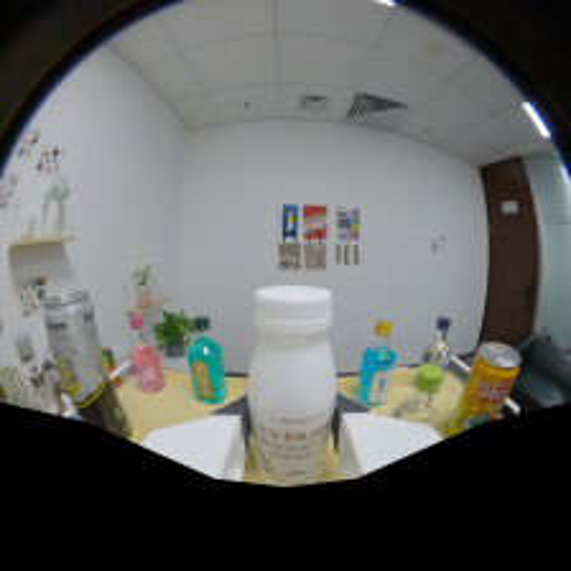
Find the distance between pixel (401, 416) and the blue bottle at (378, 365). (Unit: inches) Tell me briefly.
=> Roughly 3.6 inches.
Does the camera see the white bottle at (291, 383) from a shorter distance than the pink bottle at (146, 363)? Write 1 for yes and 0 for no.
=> 1
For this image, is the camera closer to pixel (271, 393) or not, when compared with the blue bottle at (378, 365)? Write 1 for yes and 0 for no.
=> 1
